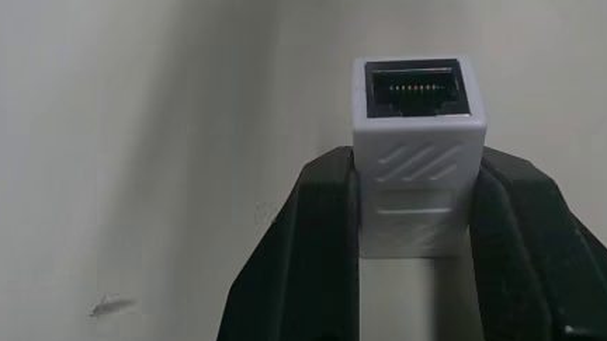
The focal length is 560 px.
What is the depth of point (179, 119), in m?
0.133
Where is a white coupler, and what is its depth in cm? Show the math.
Position in the image: (419, 156)
Opposite edges: (354, 156), (481, 156)
Size in the image = 481 - 354 = 127 px
Actual size ≈ 1.9 cm
Distance from the camera = focal length * actual size / size in the image = 560 * 1.9 / 127 = 8.4 cm
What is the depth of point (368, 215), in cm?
9.4
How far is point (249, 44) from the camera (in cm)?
15.5
